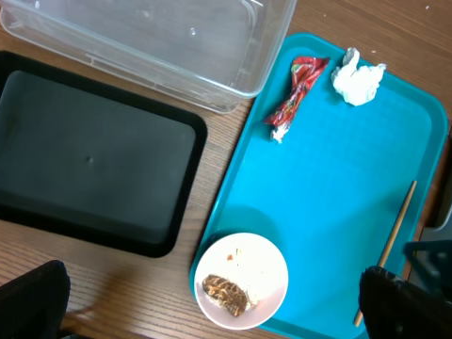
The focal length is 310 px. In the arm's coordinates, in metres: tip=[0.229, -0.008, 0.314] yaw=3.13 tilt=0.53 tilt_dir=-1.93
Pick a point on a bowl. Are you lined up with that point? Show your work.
Bowl: at (245, 258)
Spot straight below the gripper: (166, 203)
Gap right in the image ≈ 0.105 m
Gap up in the image ≈ -0.073 m
Image right, in the arm's axes = (cos(yaw), sin(yaw)) = (cos(3.13), sin(3.13)) = (-1.000, 0.012)
Image up, in the arm's axes = (-sin(yaw), cos(yaw)) = (-0.012, -1.000)
Move = gap right × image right + gap up × image up = 0.105 × (-1.000, 0.012) + (-0.073) × (-0.012, -1.000) = (-0.104, 0.074) m
New position = tip + move = (0.229, -0.008) + (-0.104, 0.074) = (0.125, 0.066) m
Length of the move = √((-0.104)² + 0.074²) = 0.128 m
Lined up (within 0.02 m)? 0.128 ≥ 0.02, so no
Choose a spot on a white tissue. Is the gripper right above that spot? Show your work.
White tissue: at (356, 83)
Spot straight below the gripper: (166, 203)
Gap right in the image ≈ 0.258 m
Gap up in the image ≈ 0.171 m
Image right, in the arm's axes = (cos(yaw), sin(yaw)) = (cos(3.13), sin(3.13)) = (-1.000, 0.012)
Image up, in the arm's axes = (-sin(yaw), cos(yaw)) = (-0.012, -1.000)
Move = gap right × image right + gap up × image up = 0.258 × (-1.000, 0.012) + 0.171 × (-0.012, -1.000) = (-0.260, -0.168) m
New position = tip + move = (0.229, -0.008) + (-0.260, -0.168) = (-0.031, -0.176) m
Length of the move = √((-0.260)² + (-0.168)²) = 0.310 m
Lined up (within 0.02 m)? 0.310 ≥ 0.02, so no
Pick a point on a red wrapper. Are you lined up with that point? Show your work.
Red wrapper: at (307, 69)
Spot straight below the gripper: (166, 203)
Gap right in the image ≈ 0.188 m
Gap up in the image ≈ 0.188 m
Image right, in the arm's axes = (cos(yaw), sin(yaw)) = (cos(3.13), sin(3.13)) = (-1.000, 0.012)
Image up, in the arm's axes = (-sin(yaw), cos(yaw)) = (-0.012, -1.000)
Move = gap right × image right + gap up × image up = 0.188 × (-1.000, 0.012) + 0.188 × (-0.012, -1.000) = (-0.190, -0.186) m
New position = tip + move = (0.229, -0.008) + (-0.190, -0.186) = (0.039, -0.194) m
Length of the move = √((-0.190)² + (-0.186)²) = 0.266 m
Lined up (within 0.02 m)? 0.266 ≥ 0.02, so no
